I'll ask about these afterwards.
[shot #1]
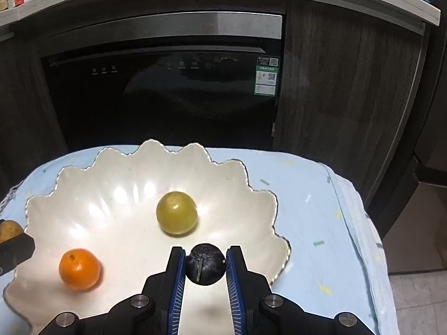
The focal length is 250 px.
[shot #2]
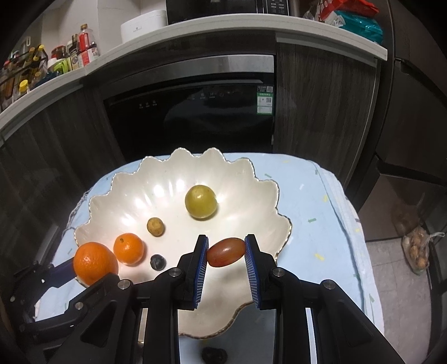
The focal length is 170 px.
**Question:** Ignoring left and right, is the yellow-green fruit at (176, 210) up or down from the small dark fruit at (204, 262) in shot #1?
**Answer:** up

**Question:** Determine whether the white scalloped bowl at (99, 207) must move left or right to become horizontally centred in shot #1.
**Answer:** right

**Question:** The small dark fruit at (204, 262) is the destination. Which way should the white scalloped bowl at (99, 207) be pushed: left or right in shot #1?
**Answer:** right

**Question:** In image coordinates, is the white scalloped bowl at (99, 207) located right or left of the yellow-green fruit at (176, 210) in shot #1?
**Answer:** left

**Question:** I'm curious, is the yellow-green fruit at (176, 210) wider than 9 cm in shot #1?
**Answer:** no

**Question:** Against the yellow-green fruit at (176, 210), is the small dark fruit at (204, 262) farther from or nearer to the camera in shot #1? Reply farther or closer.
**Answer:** closer

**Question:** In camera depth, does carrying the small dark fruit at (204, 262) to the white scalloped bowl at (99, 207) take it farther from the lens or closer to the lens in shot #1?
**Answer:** farther

